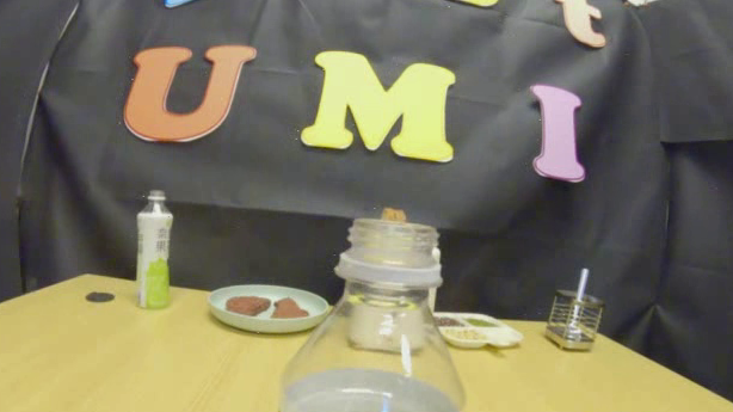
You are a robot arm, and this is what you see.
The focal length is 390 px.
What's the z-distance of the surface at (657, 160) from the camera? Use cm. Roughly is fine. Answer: 94 centimetres.
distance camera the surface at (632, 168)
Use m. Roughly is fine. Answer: About 0.93 metres.
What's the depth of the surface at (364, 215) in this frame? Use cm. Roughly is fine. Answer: Around 81 centimetres.
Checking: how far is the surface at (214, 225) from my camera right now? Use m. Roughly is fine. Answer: Roughly 0.76 metres.
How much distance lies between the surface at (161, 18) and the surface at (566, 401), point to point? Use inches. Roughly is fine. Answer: Close to 49 inches.
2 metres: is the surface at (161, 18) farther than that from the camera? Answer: No.
